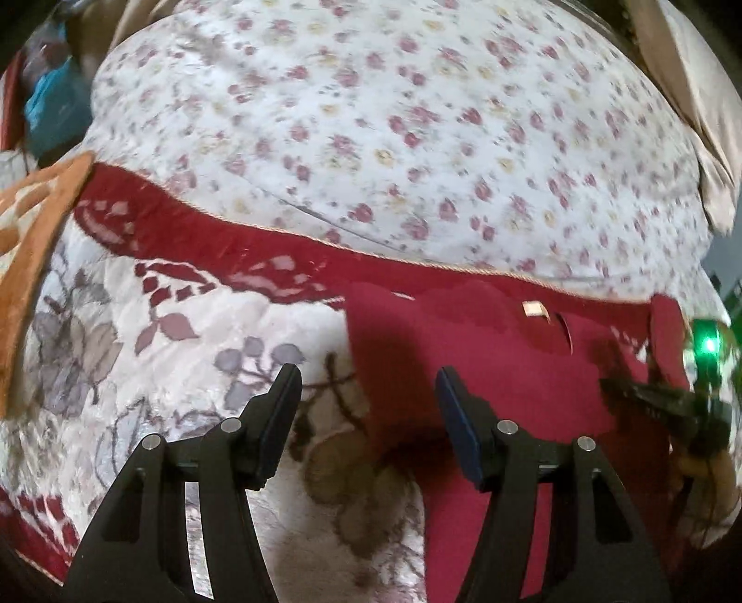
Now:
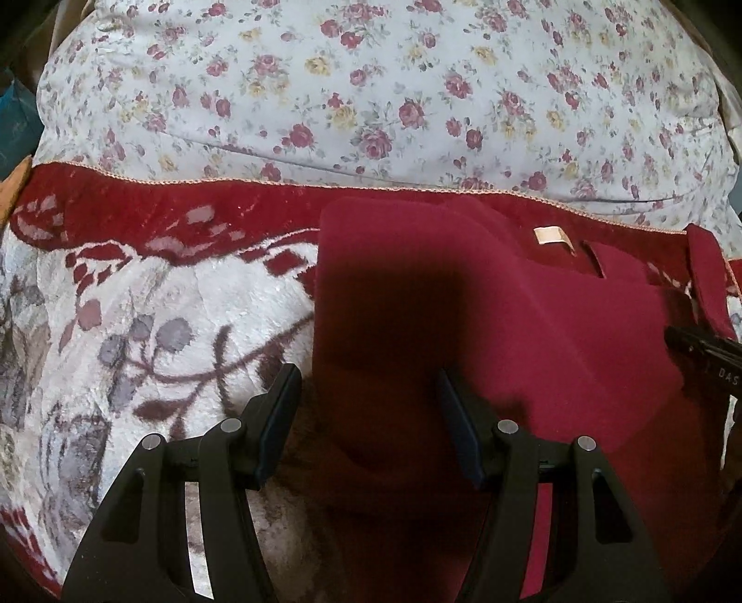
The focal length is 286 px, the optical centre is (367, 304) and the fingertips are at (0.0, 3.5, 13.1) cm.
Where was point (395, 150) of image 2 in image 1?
[431, 236]
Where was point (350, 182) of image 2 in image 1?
[394, 256]
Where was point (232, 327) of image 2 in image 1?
[336, 354]
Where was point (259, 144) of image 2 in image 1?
[329, 212]
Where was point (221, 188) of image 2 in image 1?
[292, 241]
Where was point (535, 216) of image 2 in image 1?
[524, 293]
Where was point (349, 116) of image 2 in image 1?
[402, 205]
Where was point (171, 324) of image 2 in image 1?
[284, 347]
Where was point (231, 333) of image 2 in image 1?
[336, 358]
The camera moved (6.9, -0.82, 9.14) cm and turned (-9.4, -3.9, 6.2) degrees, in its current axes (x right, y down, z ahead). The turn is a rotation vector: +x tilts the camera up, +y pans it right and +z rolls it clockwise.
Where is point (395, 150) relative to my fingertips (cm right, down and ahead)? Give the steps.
In image 1: (431, 236)
Lens distortion: large, but it has little effect on this depth
Corrected for the turn = (431, 236) rotated by (9.4, 3.9, -6.2) degrees = (445, 174)
Disparity in x = 445 − 395 = 50 px
Pixels from centre = 445 − 367 = 78 px
Depth = (focal length × move right − pixels from centre × move ahead) / disparity = (286 × 6.9 − 78 × 9.14) / 50 = (1973.4 − 712.92) / 50 = 1260.48 / 50 = 25.2 cm
Right of the camera ≈ 2.8 cm
Down from the camera ≈ -15.2 cm
From the fingertips = (right, down, depth) − fingertips = (2.8, -15.2, 25.2) − (0.0, 3.5, 13.1) = (2.8, -18.7, 12.1) cm
Between the fingers? no
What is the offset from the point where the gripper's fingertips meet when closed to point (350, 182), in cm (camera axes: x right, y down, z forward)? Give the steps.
In image 1: (394, 256)
Lens distortion: small
Corrected for the turn = (394, 256) rotated by (9.4, 3.9, -6.2) degrees = (407, 201)
Disparity in x = 407 − 350 = 57 px
Pixels from centre = 407 − 367 = 40 px
Depth = (focal length × move right − pixels from centre × move ahead) / disparity = (286 × 6.9 − 40 × 9.14) / 57 = (1973.4 − 365.6) / 57 = 1607.8 / 57 = 28.2 cm
Right of the camera ≈ -1.7 cm
Down from the camera ≈ -12.7 cm
From the fingertips = (right, down, depth) − fingertips = (-1.7, -12.7, 28.2) − (0.0, 3.5, 13.1) = (-1.7, -16.2, 15.1) cm
Between the fingers? no
